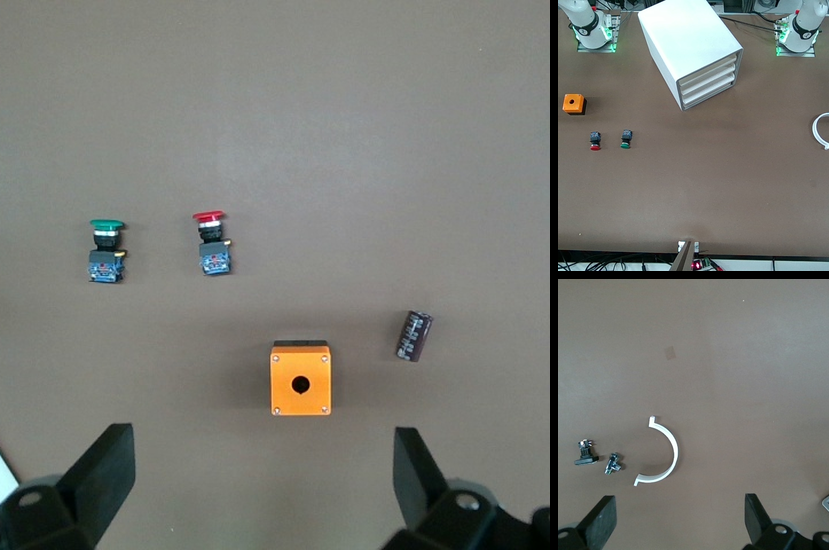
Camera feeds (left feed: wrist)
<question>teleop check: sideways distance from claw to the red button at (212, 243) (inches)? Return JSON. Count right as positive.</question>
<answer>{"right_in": -3.6}</answer>
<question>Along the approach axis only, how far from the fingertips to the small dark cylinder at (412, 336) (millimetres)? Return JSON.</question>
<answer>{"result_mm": 396}</answer>
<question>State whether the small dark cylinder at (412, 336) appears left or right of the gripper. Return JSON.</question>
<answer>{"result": "right"}</answer>
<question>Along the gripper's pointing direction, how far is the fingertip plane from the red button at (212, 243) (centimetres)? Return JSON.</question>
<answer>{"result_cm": 39.4}</answer>
